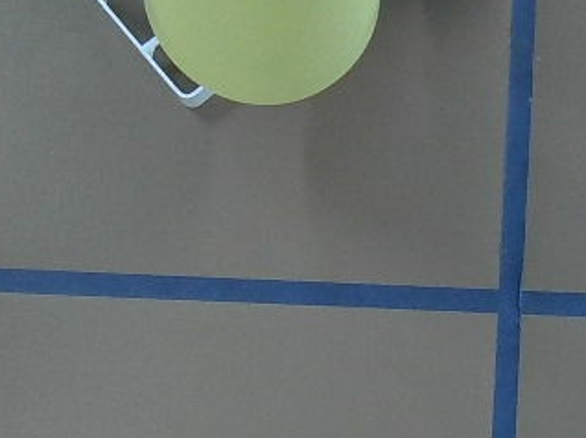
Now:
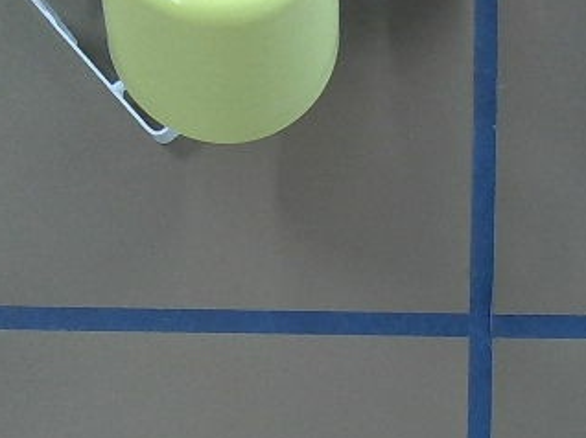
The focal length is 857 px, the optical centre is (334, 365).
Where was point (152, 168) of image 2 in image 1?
[179, 132]
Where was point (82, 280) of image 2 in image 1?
[105, 245]
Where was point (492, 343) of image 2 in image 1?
[521, 320]
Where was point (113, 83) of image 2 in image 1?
[144, 42]
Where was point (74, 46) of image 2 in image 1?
[103, 5]
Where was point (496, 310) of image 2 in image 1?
[526, 286]
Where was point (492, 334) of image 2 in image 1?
[522, 310]
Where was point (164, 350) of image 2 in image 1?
[187, 318]
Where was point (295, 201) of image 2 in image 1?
[324, 170]
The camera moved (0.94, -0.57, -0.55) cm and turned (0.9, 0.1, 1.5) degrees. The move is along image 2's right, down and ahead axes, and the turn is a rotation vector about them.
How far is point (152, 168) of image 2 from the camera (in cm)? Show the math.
In image 1: (179, 132)
Lens distortion: small
Corrected for the turn = (179, 132) rotated by (-0.9, -0.1, -1.5) degrees = (172, 150)
Shift in x = 172 - 152 = 20 px
Pixels from centre = 172 - 334 = -162 px
Depth = (focal length * move right - pixels from centre * move ahead) / shift = (857 * 0.94 - (-162) * (-0.55)) / 20 = (805.58 - 89.1) / 20 = 716.48 / 20 = 35.8 cm
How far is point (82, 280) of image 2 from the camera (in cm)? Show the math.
In image 1: (105, 245)
Lens distortion: small
Corrected for the turn = (105, 245) rotated by (-0.9, -0.1, -1.5) degrees = (101, 265)
Shift in x = 101 - 82 = 19 px
Pixels from centre = 101 - 334 = -233 px
Depth = (focal length * move right - pixels from centre * move ahead) / shift = (857 * 0.94 - (-233) * (-0.55)) / 19 = (805.58 - 128.15) / 19 = 677.43 / 19 = 35.7 cm
